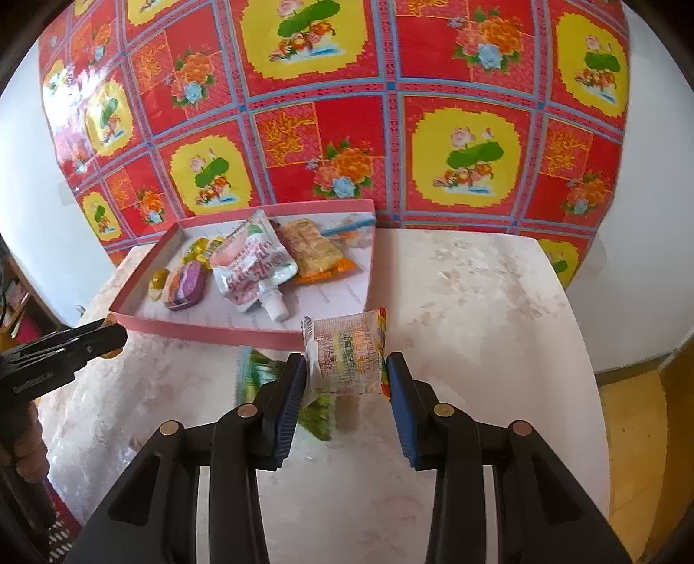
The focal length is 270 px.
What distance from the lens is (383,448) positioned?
0.138m

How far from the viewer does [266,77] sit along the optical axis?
0.185 metres

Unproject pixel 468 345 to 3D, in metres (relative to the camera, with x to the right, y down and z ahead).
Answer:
(0.086, 0.040, 0.175)

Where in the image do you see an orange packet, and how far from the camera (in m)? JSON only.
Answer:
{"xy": [314, 251], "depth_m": 0.239}

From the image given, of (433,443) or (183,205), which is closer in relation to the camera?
(433,443)

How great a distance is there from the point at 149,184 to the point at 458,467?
1.398ft

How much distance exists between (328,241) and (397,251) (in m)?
0.070

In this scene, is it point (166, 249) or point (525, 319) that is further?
point (166, 249)

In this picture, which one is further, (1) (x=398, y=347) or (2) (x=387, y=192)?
(2) (x=387, y=192)

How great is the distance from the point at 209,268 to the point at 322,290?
14.1 centimetres

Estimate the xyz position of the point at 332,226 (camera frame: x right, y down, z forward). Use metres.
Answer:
(-0.017, -0.074, 0.297)

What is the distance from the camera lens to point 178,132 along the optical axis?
0.224 meters

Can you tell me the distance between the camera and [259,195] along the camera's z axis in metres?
0.289

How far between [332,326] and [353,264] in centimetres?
11.4

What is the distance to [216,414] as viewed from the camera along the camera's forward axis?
16.1 cm

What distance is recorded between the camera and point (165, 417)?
157 mm

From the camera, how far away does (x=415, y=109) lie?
0.196 m

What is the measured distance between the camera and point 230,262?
0.220 m
